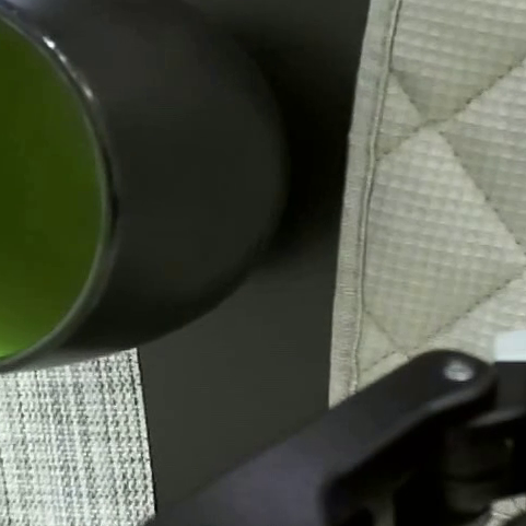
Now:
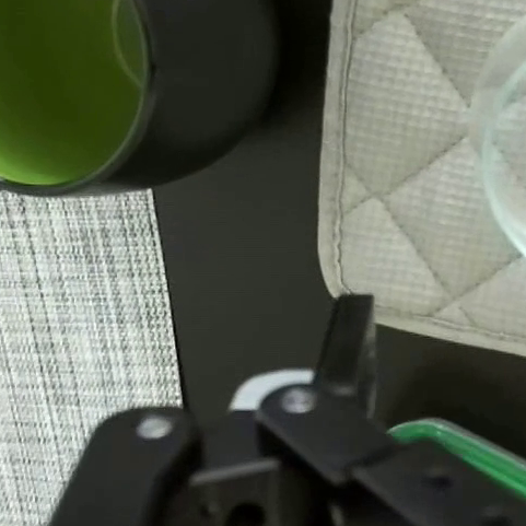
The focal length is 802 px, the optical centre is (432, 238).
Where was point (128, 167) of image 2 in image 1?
[86, 332]
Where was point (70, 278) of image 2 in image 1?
[35, 441]
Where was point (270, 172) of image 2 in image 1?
[275, 318]
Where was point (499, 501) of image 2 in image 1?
on the gripper
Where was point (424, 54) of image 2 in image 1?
[465, 180]
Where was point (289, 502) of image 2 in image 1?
on the gripper
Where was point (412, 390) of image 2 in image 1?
out of view
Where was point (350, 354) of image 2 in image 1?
on the gripper
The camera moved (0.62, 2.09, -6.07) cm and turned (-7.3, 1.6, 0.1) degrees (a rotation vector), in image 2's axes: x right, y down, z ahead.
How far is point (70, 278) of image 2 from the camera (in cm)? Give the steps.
Match in image 1: (35, 441)
Lens distortion: small
Without the rotation = (35, 441) rotated by (7.3, -1.6, -0.1) degrees = (17, 338)
Shift in y = 338 - 278 = 60 px
Pixels from centre = 338 - 238 = 100 px
Depth = (focal length · move down - pixels from centre · move ahead) / shift = (802 · 2.09 - 100 · (-6.07)) / 60 = (1676.18 - (-607)) / 60 = 2283.18 / 60 = 38.1 cm
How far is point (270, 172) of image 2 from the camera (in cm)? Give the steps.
Match in image 1: (275, 318)
Lens distortion: small
Without the rotation = (275, 318) rotated by (7.3, -1.6, -0.1) degrees = (252, 216)
Shift in y = 216 - 172 = 44 px
Pixels from centre = 216 - 238 = -22 px
Depth = (focal length · move down - pixels from centre · move ahead) / shift = (802 · 2.09 - (-22) · (-6.07)) / 44 = (1676.18 - 133.54) / 44 = 1542.64 / 44 = 35.1 cm
